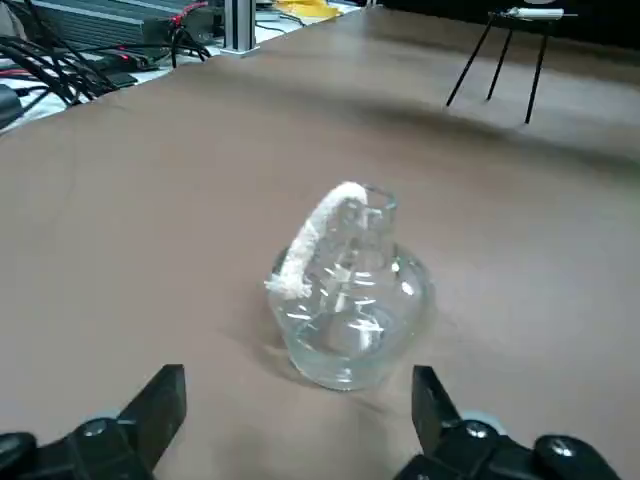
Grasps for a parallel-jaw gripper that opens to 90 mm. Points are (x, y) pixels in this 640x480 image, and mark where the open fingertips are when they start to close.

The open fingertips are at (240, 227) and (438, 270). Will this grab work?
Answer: Yes

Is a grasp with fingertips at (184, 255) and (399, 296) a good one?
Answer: No

